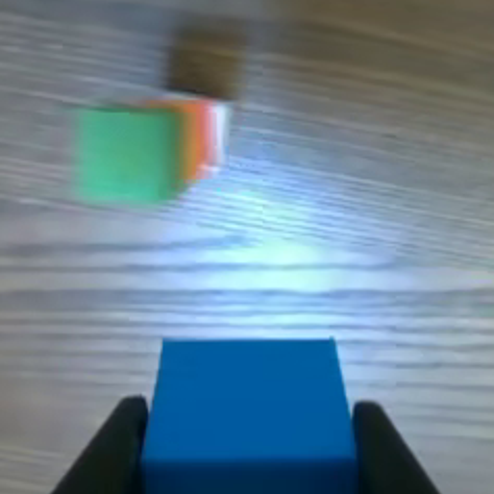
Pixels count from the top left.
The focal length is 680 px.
[request] If the green cube @ x=130, y=159 were knocked directly away from the blue cube @ x=251, y=440, would it slide toward the right or left edge of the picture?
[reply] Left.
[request] Splitting the picture with one vertical line so the blue cube @ x=251, y=440 and the green cube @ x=130, y=159 land on different sides, which side gets the blue cube @ x=251, y=440: right or left?
[reply] Right.
